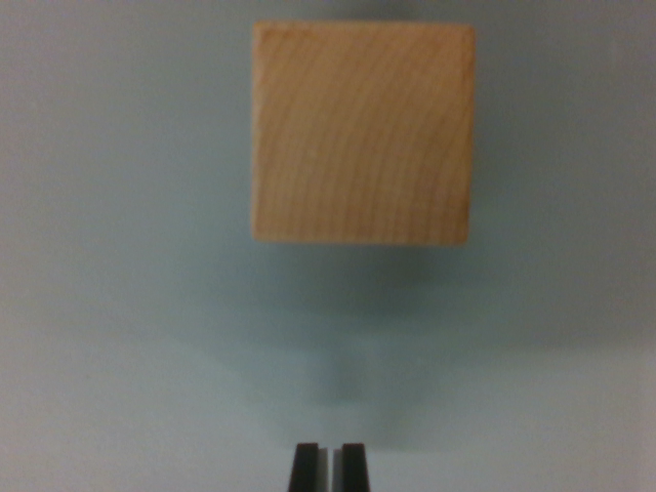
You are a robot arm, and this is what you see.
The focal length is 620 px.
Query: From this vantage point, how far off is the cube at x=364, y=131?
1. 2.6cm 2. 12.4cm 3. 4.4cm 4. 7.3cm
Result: 2. 12.4cm
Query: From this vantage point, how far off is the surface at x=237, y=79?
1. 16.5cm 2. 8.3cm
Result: 1. 16.5cm
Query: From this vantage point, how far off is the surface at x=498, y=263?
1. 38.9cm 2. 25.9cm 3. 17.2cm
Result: 3. 17.2cm
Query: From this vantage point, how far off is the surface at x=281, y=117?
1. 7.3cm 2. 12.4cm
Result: 2. 12.4cm
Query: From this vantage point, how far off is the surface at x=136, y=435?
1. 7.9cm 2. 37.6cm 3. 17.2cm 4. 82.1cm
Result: 3. 17.2cm
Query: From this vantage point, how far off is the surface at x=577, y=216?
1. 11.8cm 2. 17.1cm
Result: 2. 17.1cm
